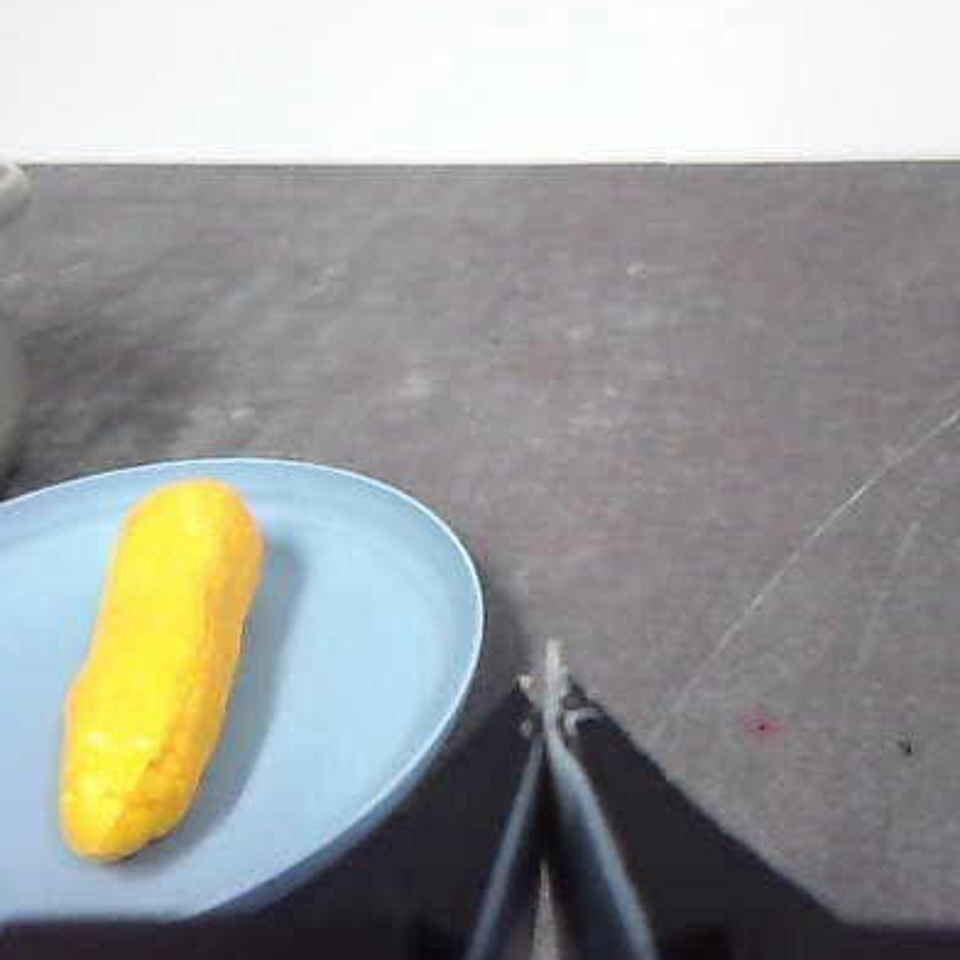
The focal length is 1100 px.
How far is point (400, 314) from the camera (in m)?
0.552
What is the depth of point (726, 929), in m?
0.062
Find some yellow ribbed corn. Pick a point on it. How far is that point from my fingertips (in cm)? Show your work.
Where the fingertips would meet: pixel (548, 707), depth ≈ 13.4 cm
Yellow ribbed corn: pixel (150, 691), depth ≈ 27.2 cm
Ahead = object depth - fingertip depth = 27.2 - 13.4 = 13.8 cm
Right of the fingertips ≈ -9.8 cm
Down from the fingertips ≈ 2.3 cm
Total distance = √(ahead² + right² + down²) = √(13.8² + (-9.8)² + 2.3²) = 17.1 cm
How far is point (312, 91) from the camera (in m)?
0.761
